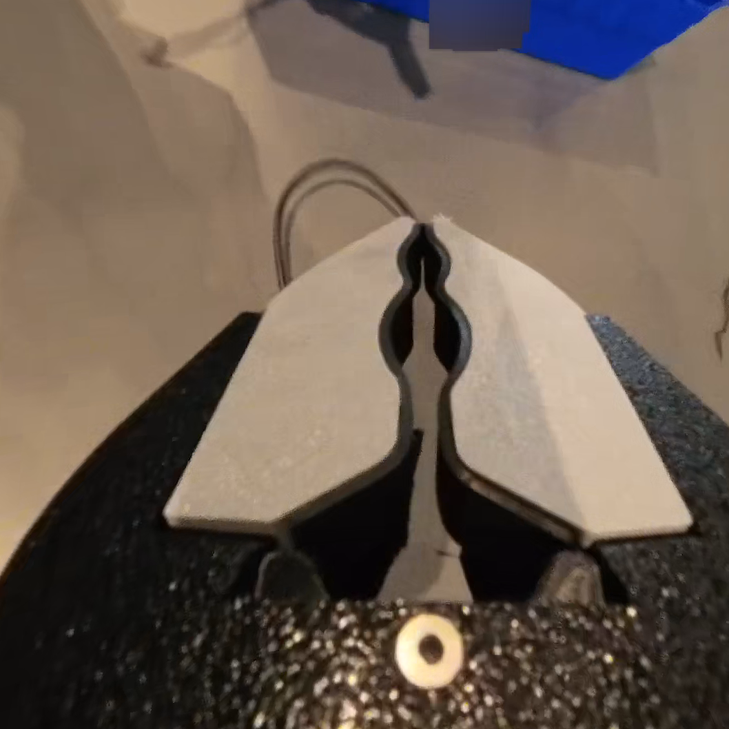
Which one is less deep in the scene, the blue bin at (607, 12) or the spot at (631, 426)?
The spot at (631, 426).
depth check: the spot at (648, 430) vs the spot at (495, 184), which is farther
The spot at (495, 184).
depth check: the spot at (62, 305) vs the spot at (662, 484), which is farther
The spot at (62, 305).
